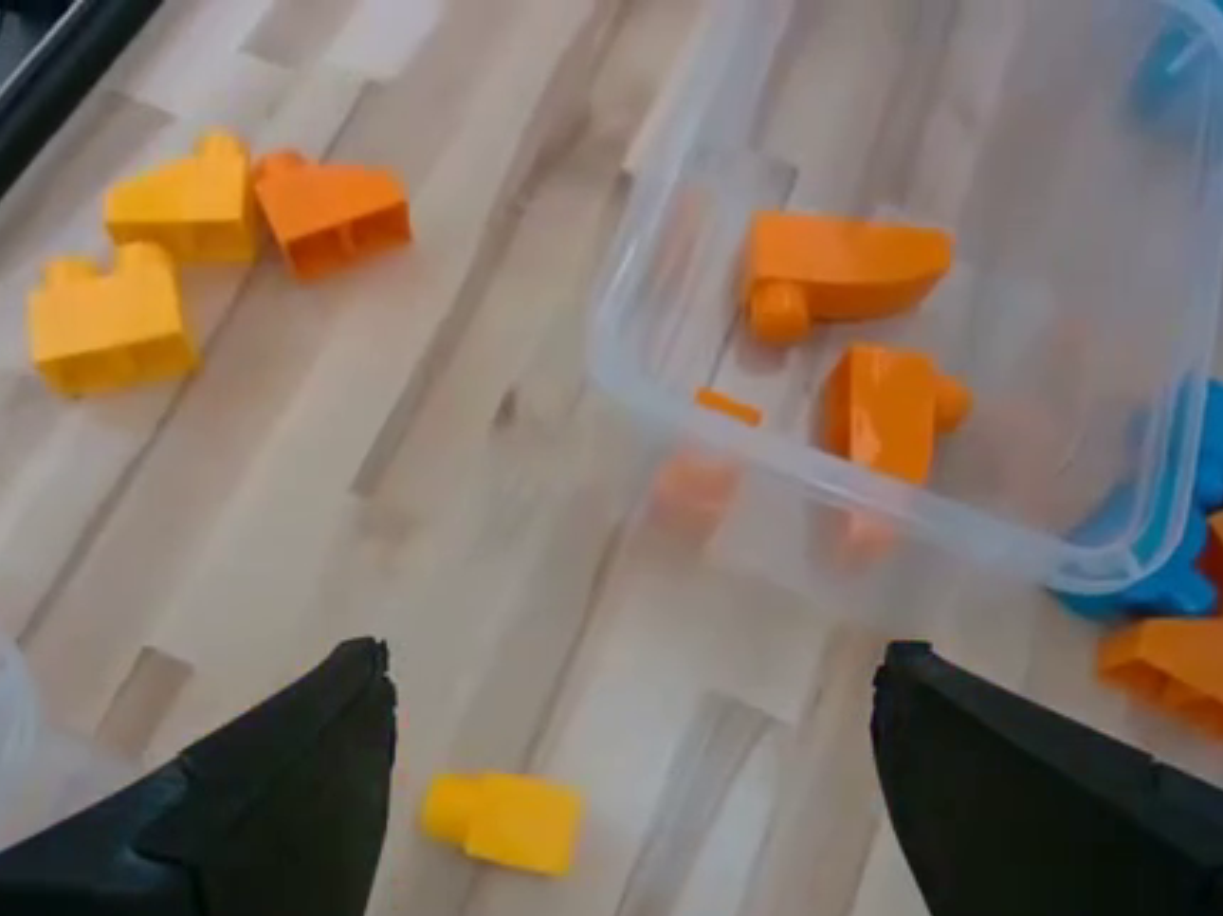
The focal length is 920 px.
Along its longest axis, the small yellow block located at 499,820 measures 2 in.
